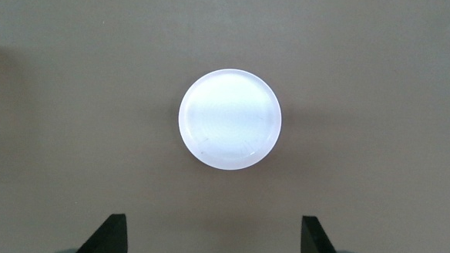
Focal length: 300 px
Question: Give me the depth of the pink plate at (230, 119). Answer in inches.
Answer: 21.5 inches

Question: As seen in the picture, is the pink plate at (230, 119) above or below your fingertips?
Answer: above

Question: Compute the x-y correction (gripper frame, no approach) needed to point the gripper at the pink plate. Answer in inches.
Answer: 0.1 inches to the right, then 0.3 inches up

